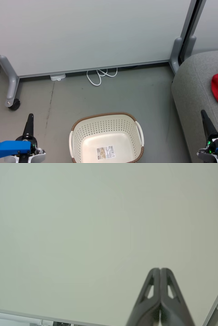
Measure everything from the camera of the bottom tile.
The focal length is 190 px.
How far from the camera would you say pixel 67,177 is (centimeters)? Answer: 68.9 cm
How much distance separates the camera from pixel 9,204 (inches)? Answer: 30.2 in
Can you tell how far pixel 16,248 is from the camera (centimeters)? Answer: 84.2 cm
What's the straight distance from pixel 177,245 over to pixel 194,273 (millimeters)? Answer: 158 mm
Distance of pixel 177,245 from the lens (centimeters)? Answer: 70.9 cm
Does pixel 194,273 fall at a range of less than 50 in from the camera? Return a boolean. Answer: true
